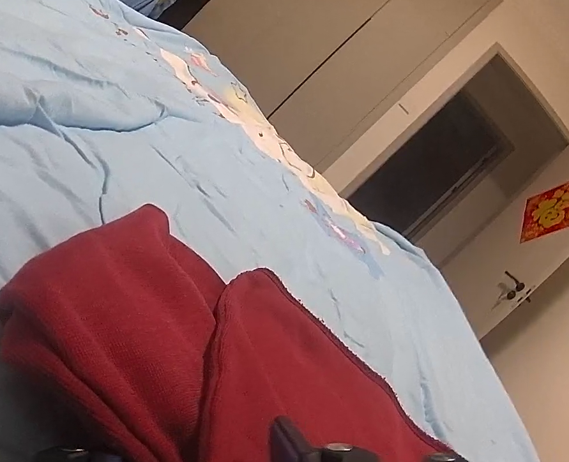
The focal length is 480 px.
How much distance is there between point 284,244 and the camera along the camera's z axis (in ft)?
1.77

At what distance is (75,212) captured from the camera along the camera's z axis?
0.709 feet

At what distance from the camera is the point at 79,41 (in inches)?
20.62

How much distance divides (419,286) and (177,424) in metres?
1.20

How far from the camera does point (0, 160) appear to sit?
19.2 cm

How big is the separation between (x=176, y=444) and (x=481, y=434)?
0.64 metres

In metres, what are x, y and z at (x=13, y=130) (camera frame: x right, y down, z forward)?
(-0.140, -0.059, 0.219)

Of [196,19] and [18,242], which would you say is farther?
[196,19]

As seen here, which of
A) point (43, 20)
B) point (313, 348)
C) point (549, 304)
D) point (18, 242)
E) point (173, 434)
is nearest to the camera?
point (173, 434)

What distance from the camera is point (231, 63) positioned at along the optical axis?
9.767ft

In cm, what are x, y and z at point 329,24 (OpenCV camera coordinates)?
(33.1, -135.3, 290.0)

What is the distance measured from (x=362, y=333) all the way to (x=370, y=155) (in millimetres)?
2656

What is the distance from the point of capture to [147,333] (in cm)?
14.3

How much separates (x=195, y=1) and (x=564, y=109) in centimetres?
261.8

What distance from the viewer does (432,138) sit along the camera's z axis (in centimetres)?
448.0

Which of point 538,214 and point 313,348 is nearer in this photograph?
point 313,348

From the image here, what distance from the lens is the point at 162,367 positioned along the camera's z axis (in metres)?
0.14

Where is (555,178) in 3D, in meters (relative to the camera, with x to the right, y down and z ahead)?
(1.778, -0.412, 2.750)

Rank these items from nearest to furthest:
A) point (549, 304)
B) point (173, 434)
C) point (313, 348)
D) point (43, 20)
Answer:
point (173, 434), point (313, 348), point (43, 20), point (549, 304)

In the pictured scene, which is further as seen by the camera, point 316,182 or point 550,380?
point 550,380

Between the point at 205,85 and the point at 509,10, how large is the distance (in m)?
2.54

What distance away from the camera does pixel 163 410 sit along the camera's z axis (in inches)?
5.13

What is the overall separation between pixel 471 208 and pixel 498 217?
48.80 inches
